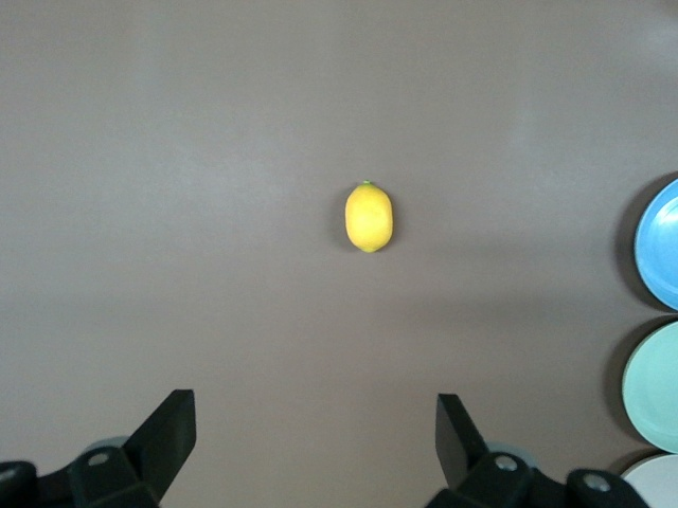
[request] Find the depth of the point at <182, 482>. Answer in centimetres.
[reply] approx. 62.5 cm
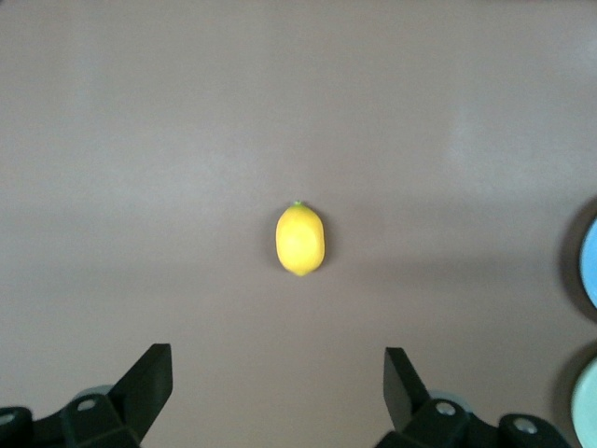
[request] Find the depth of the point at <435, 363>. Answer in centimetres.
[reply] approx. 49.8 cm
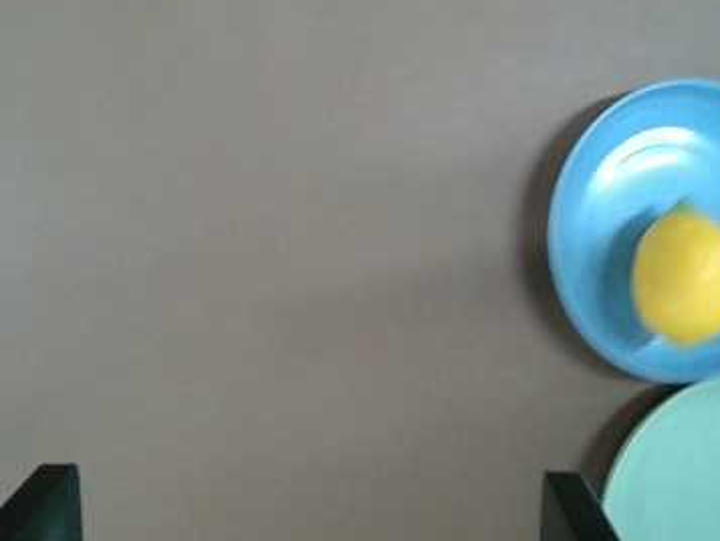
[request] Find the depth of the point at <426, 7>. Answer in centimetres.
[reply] approx. 48.6 cm
